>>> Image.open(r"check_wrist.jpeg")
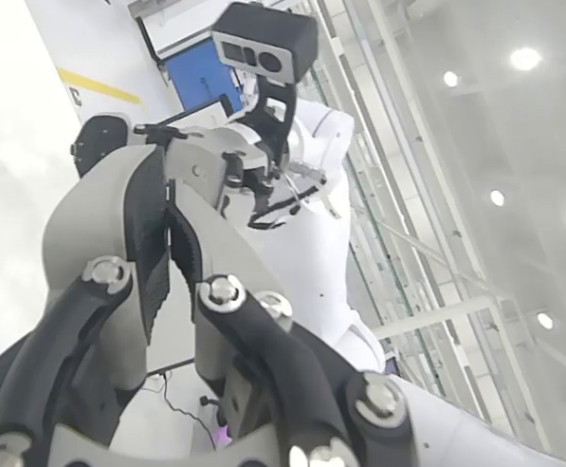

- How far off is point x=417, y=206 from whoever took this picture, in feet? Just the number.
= 16.4
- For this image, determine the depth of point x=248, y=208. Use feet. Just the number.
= 1.1
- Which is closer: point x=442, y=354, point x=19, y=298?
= point x=19, y=298
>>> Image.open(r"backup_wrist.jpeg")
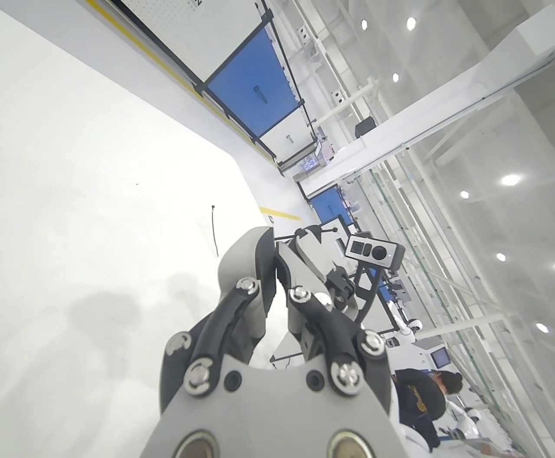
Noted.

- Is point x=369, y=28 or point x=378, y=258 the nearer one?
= point x=378, y=258
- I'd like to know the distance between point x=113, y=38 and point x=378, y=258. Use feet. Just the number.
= 5.8
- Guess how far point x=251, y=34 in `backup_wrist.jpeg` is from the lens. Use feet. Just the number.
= 5.0
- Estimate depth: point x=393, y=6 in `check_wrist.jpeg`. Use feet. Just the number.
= 13.5
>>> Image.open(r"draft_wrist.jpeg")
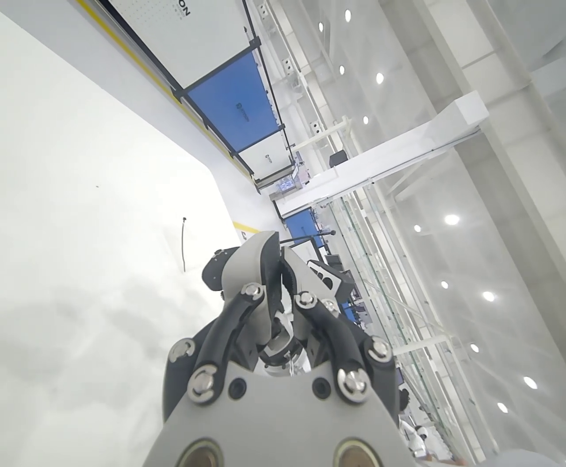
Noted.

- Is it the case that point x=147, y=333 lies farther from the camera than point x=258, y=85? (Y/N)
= N
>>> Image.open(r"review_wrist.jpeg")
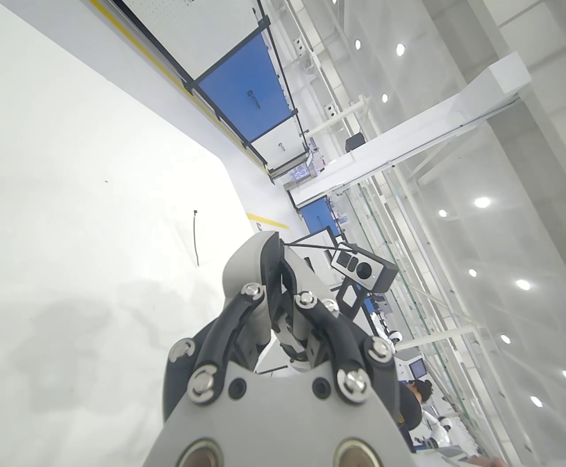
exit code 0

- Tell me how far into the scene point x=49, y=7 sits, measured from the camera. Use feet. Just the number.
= 2.7
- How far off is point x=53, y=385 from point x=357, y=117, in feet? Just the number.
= 15.8
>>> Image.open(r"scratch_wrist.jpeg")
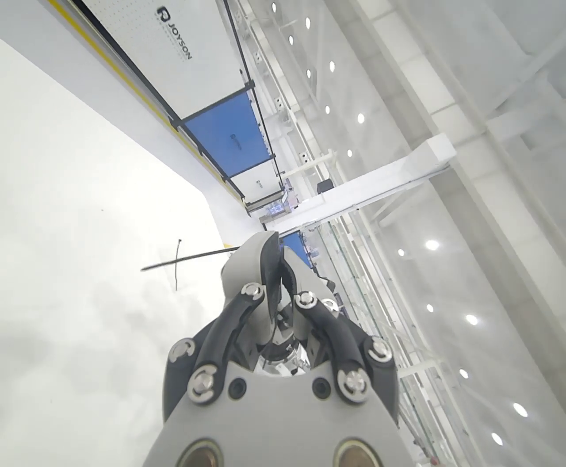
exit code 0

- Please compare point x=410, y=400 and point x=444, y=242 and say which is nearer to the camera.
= point x=444, y=242
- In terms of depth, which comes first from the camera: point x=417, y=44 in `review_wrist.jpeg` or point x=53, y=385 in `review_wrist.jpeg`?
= point x=53, y=385 in `review_wrist.jpeg`
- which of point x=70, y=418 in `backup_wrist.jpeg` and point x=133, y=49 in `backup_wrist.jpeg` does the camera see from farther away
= point x=133, y=49 in `backup_wrist.jpeg`
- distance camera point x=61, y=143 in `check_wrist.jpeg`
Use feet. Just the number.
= 1.7
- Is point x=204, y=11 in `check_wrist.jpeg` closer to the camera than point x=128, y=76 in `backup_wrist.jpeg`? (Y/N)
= N
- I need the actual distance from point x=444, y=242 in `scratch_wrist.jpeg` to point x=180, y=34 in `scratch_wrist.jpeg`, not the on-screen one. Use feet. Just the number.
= 12.9
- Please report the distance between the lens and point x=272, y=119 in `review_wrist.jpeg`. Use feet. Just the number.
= 7.3
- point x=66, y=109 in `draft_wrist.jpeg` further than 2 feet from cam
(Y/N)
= N
